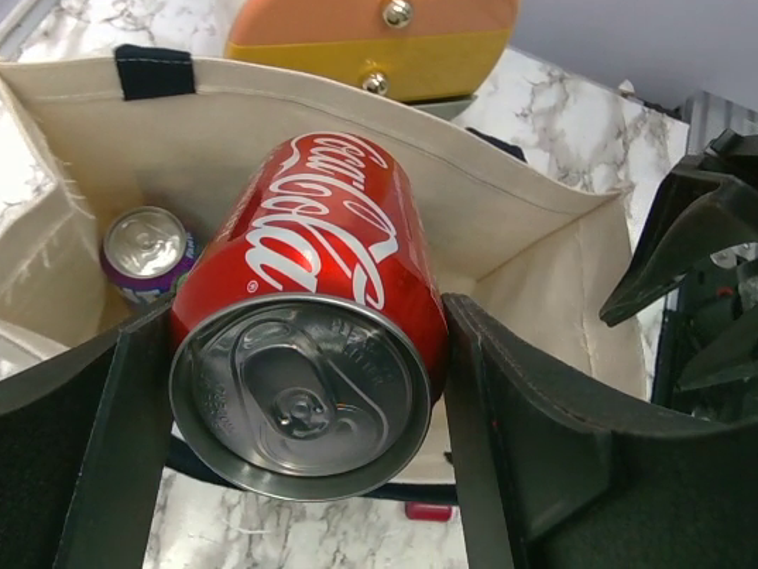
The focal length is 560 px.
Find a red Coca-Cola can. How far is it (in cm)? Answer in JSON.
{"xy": [311, 329], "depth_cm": 10.7}
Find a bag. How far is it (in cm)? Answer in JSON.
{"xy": [160, 127], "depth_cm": 31.4}
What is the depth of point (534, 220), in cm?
33.0
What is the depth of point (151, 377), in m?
0.113
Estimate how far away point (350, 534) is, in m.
0.438
